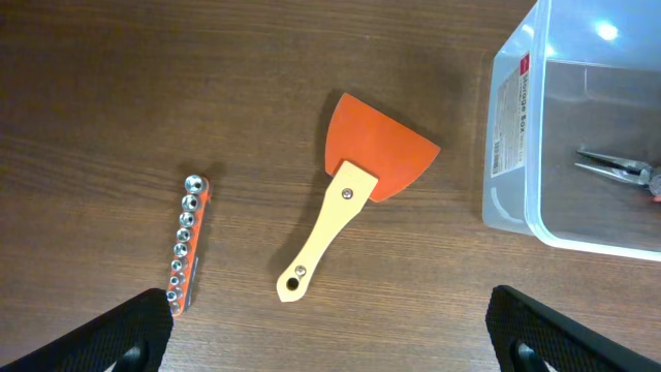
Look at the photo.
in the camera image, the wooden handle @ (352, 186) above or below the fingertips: above
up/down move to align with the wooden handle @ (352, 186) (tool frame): 0.053 m down
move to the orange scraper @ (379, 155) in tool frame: 0.042 m to the right; 0.032 m down; 0.202 m forward
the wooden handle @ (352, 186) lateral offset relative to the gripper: 0.019 m to the right
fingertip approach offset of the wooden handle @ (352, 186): 0.186 m
